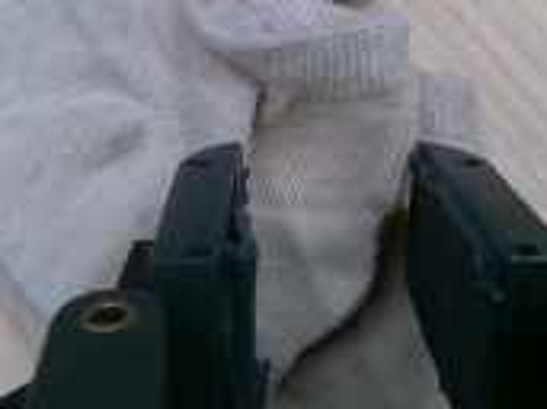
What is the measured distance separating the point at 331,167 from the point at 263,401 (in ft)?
0.11

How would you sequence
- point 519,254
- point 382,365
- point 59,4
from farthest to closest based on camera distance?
1. point 59,4
2. point 382,365
3. point 519,254

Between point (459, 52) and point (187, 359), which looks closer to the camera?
point (187, 359)

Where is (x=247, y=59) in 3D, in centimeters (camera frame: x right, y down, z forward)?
(-0.4, -2.1, 9.9)

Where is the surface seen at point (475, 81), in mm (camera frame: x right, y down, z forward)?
(39, -24, 132)

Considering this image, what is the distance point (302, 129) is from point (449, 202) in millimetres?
27

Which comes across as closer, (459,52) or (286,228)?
(286,228)

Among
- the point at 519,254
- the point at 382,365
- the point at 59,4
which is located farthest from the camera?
the point at 59,4

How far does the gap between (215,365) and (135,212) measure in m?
0.04

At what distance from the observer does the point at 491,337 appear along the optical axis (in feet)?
0.23

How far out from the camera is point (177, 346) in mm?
70

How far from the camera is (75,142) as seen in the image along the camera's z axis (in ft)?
0.34

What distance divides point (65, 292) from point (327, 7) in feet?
0.19

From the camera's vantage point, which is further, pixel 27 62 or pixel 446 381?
pixel 27 62

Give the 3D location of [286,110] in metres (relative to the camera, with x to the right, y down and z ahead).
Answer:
(0.002, -0.014, 0.101)

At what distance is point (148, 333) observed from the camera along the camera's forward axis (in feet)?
0.21

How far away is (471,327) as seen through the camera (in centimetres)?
7.5

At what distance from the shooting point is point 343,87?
0.319 feet

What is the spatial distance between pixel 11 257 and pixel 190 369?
44mm

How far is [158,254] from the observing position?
0.07m

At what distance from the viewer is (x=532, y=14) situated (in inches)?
5.43

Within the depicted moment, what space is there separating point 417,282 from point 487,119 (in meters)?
0.05

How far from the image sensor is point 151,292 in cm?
6.9
